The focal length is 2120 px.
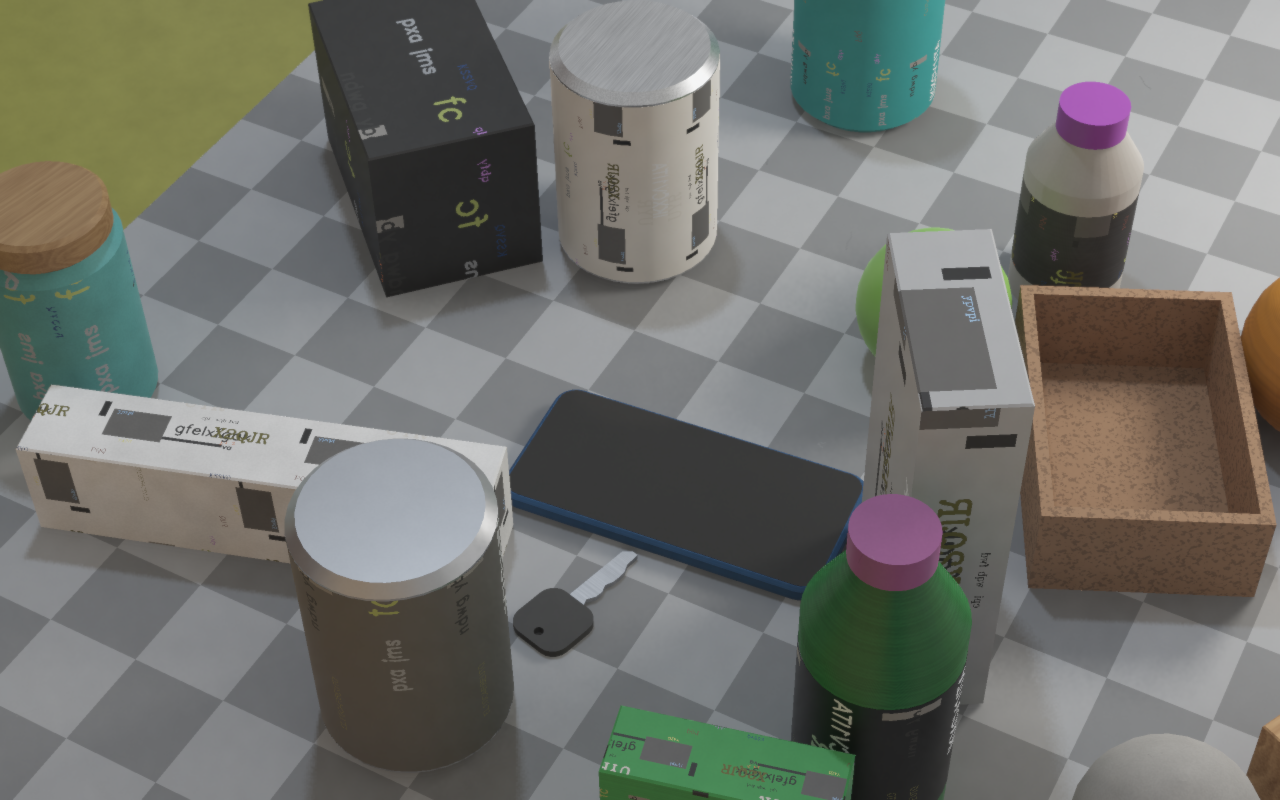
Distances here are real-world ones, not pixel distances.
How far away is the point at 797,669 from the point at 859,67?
38.3 cm

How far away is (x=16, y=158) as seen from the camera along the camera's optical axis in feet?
7.337

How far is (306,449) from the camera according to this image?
83.8 centimetres

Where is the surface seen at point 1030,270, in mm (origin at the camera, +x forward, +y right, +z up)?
(944, 174, 58)

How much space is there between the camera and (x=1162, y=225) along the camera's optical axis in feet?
3.272

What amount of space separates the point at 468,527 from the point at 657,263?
0.264 m

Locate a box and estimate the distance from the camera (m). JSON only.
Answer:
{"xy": [953, 412], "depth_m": 0.690}

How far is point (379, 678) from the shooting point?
0.743 m

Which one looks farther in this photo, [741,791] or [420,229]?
[420,229]

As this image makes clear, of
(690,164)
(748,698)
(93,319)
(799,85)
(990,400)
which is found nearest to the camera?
(990,400)

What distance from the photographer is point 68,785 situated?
78.7 cm

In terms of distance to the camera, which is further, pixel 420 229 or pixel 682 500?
pixel 420 229

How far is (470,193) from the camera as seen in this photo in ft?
3.089

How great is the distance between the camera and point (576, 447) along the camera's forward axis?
0.892 m

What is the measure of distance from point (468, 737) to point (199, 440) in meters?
0.167

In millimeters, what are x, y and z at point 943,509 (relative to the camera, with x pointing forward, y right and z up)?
(725, 104, -37)

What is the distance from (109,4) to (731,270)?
5.362 feet

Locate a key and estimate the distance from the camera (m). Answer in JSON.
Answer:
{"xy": [567, 610], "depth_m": 0.837}

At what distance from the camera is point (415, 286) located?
0.969 meters
